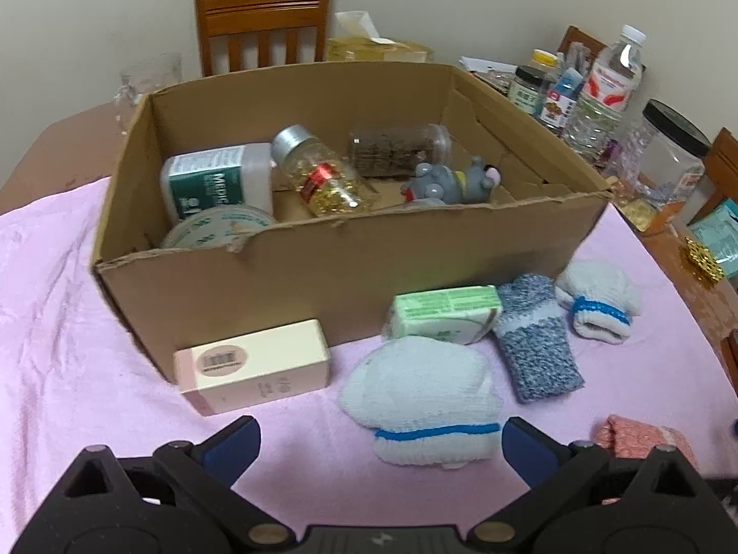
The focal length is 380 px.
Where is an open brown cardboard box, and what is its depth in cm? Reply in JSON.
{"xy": [335, 261], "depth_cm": 16.4}
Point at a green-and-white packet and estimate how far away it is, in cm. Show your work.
Pixel: (446, 308)
Edges: (386, 323), (500, 312)
Span in the image = sqrt((500 - 386)**2 + (323 - 312)**2) = 115 px
Actual span ~ 6.6 cm
Depth = focal length * actual span / span in the image = 380 * 6.6 / 115 = 21.8 cm
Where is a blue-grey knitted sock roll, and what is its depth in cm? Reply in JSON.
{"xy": [538, 344], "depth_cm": 20.6}
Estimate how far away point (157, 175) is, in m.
0.243
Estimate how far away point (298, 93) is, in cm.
28.1
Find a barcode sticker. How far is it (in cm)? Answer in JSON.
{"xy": [222, 361], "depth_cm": 17.6}
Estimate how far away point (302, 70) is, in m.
0.265
